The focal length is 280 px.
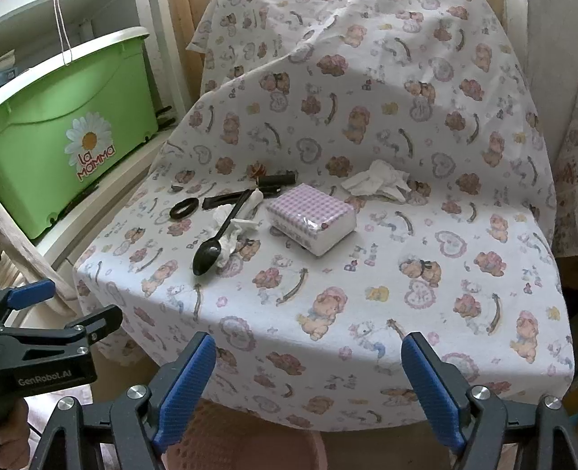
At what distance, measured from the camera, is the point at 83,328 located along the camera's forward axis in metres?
0.128

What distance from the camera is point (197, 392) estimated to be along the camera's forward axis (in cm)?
8.6

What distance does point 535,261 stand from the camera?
0.635 feet

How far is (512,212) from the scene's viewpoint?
0.249m

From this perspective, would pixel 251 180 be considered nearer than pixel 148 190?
Yes

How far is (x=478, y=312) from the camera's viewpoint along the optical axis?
0.173 m

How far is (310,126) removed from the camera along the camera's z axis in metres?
0.323

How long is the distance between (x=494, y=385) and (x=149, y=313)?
12.47 inches

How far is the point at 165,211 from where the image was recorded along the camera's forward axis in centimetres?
35.1

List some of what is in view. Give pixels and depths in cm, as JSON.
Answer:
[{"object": "lilac checked tissue pack", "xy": [311, 221], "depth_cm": 23.8}, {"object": "crumpled white tissue", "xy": [233, 231], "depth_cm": 27.2}]

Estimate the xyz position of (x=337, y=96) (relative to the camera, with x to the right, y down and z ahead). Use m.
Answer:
(0.052, -0.157, 0.283)

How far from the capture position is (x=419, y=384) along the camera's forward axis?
8.2 cm

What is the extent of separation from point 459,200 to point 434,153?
62mm

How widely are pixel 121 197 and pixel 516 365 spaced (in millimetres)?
613

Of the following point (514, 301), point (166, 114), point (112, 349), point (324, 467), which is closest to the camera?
point (514, 301)

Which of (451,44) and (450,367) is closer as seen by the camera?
(450,367)

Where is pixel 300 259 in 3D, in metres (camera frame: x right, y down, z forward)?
(0.010, 0.022, 0.246)

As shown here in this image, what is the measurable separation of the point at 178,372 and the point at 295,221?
7.06 inches
